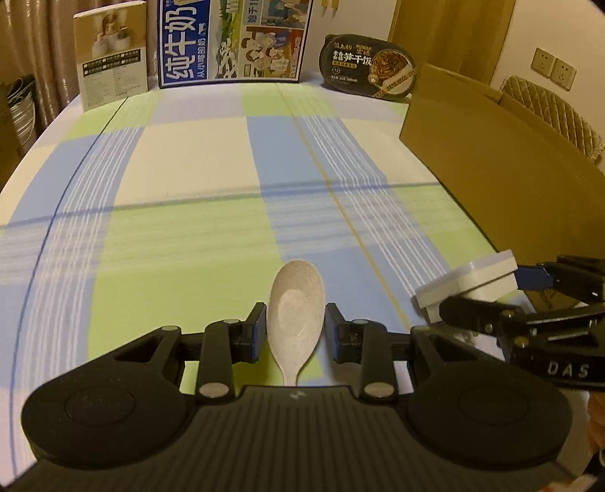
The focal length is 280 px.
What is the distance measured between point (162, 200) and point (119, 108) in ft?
0.93

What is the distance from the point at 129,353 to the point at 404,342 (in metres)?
0.10

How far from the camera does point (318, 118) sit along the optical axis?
0.39m

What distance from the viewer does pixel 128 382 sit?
55 millimetres

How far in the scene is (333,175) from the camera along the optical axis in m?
0.30

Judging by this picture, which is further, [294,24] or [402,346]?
[294,24]

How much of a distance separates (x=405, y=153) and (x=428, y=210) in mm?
121

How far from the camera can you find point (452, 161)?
0.970ft

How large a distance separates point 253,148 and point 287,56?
0.942 feet

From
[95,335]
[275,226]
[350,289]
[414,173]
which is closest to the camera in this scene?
[95,335]

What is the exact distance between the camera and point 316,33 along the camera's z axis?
0.91m

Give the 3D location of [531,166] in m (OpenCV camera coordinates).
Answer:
(0.218, -0.069, 0.188)

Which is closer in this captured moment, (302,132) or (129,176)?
(129,176)

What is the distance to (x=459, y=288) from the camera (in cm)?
15.0

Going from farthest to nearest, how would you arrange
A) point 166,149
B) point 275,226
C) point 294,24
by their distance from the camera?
point 294,24 → point 166,149 → point 275,226

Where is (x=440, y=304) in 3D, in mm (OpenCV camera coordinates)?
(89, 39, 157)

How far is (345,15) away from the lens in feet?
2.32

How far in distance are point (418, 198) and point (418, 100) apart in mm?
151

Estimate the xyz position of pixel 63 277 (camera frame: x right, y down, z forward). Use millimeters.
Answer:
(-183, 29, 164)

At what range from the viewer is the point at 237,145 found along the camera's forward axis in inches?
12.26

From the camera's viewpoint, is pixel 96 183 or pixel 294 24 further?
pixel 294 24

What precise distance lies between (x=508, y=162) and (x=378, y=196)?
0.478 feet

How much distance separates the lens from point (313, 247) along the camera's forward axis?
222 mm
